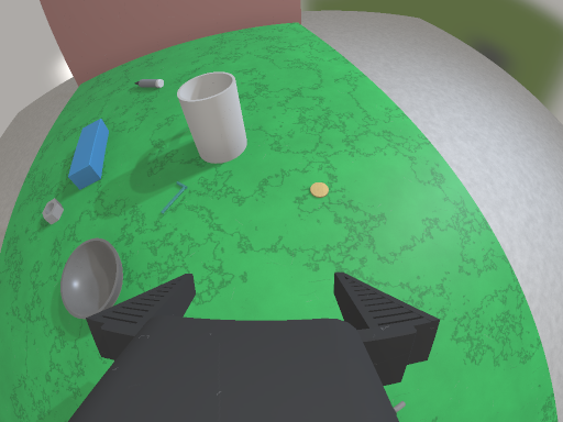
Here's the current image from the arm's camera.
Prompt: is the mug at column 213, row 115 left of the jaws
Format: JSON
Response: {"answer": true}

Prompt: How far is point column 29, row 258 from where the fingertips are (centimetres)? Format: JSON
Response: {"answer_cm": 38.2}

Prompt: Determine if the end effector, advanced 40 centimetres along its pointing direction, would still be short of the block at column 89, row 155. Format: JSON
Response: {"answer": false}

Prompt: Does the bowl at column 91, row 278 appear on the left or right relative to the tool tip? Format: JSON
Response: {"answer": "left"}

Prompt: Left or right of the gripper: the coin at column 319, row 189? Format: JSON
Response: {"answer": "right"}

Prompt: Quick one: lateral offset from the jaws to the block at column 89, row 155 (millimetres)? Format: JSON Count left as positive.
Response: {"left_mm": 268}

